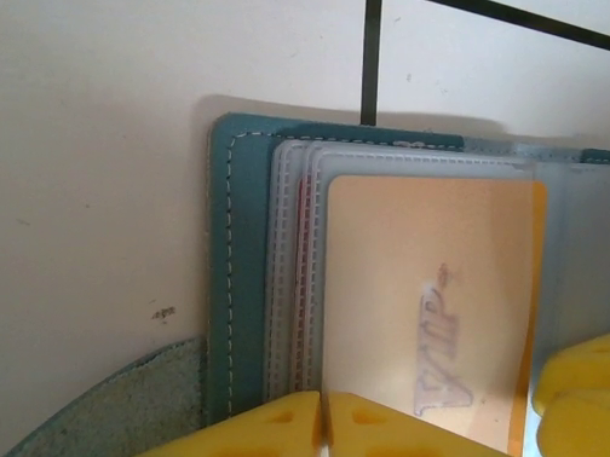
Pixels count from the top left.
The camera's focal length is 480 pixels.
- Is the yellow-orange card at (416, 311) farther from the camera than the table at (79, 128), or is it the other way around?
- the yellow-orange card
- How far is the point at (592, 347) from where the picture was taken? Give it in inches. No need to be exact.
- roughly 5 in
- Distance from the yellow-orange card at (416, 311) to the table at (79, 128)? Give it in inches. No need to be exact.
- roughly 3 in
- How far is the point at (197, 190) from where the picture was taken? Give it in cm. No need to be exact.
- roughly 9 cm
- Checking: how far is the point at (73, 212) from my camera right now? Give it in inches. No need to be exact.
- roughly 3 in
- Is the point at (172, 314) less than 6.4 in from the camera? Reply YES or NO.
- YES
